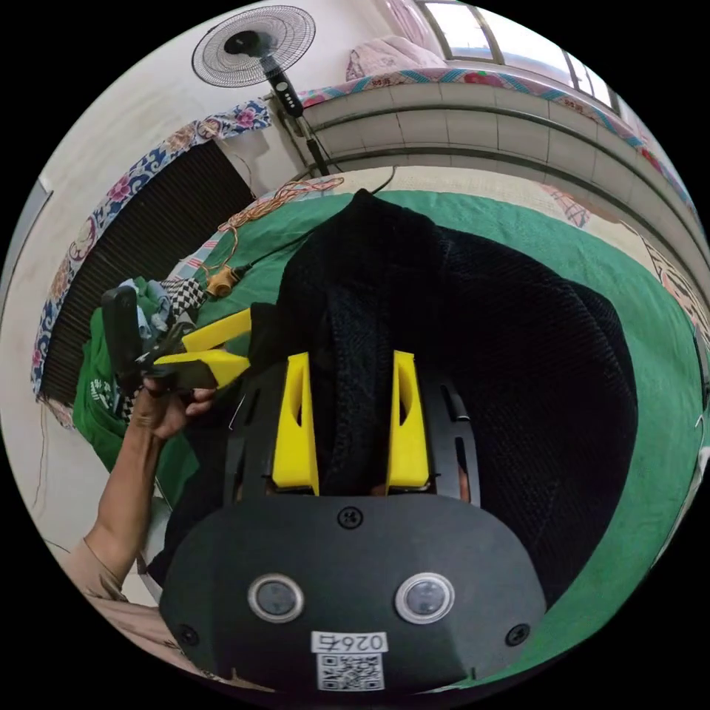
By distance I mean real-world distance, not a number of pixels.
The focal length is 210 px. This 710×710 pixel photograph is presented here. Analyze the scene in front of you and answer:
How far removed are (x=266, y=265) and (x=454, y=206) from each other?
0.383m

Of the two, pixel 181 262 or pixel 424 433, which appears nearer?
pixel 424 433

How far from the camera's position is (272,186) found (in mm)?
953

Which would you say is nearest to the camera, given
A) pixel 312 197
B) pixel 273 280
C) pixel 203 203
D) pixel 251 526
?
pixel 251 526

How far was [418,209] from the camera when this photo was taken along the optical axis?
11.80 inches

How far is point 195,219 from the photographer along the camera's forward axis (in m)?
0.654

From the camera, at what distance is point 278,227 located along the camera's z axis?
443 millimetres

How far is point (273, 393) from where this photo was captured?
0.293 feet

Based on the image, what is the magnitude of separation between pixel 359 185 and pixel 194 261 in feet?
2.267

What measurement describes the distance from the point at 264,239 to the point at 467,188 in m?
0.482

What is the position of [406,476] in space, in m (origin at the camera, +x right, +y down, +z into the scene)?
(0.016, 0.039, 0.061)

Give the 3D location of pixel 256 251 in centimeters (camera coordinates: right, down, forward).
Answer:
(-25.2, -26.6, 43.8)

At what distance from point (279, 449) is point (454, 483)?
62 mm

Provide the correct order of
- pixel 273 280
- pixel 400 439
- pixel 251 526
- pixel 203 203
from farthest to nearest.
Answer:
1. pixel 203 203
2. pixel 273 280
3. pixel 400 439
4. pixel 251 526

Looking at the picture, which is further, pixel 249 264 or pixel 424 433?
pixel 249 264

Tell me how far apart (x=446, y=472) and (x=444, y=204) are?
40.4cm

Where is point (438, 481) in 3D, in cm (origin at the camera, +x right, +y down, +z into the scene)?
(2.6, 4.0, 5.8)

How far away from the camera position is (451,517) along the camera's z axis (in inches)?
1.66

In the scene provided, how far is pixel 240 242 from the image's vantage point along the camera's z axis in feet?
1.656

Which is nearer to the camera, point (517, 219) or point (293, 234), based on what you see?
point (517, 219)

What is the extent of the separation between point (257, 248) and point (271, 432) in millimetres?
520

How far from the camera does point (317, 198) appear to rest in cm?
45.6

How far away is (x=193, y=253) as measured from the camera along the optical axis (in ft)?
2.344
